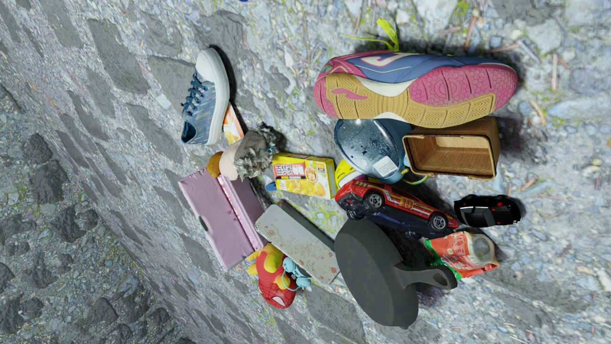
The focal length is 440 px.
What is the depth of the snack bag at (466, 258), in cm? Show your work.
Edge pixels: (430, 262), (494, 246)
True size: about 10.8 cm
Apparent size = sqrt((494 - 430)^2 + (262 - 246)^2) = 66 px
Depth = focal length * true size / apparent size = 440 * 10.8 / 66 = 72.0 cm
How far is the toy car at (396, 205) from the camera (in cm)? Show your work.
Edge pixels: (337, 191), (455, 231)
True size: about 19.6 cm
Apparent size = sqrt((455 - 337)^2 + (231 - 191)^2) = 125 px
Depth = focal length * true size / apparent size = 440 * 19.6 / 125 = 69.0 cm
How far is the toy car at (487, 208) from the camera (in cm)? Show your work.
Edge pixels: (454, 210), (520, 210)
True size: about 9.3 cm
Apparent size = 520 - 454 = 66 px
Depth = focal length * true size / apparent size = 440 * 9.3 / 66 = 62.0 cm
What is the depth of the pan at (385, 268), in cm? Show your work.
Edge pixels: (346, 221), (456, 287)
True size: about 22.9 cm
Apparent size = sqrt((456 - 346)^2 + (287 - 221)^2) = 128 px
Depth = focal length * true size / apparent size = 440 * 22.9 / 128 = 78.7 cm
